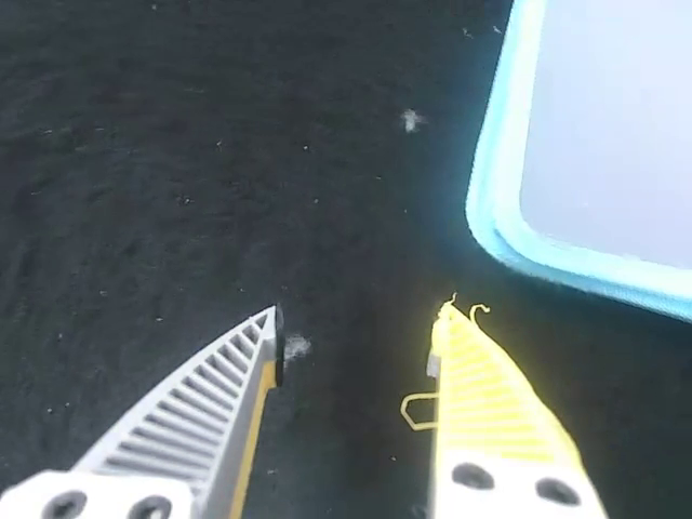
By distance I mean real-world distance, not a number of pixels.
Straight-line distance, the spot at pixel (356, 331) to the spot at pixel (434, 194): 68 millimetres.
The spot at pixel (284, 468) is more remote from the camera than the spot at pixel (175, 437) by 83 millimetres.
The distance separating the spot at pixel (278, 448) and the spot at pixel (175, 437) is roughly 92 millimetres.
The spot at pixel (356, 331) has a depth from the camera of 187 millimetres.
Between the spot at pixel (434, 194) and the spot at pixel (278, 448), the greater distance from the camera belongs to the spot at pixel (434, 194).
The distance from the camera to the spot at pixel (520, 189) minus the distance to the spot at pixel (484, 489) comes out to 133 millimetres.
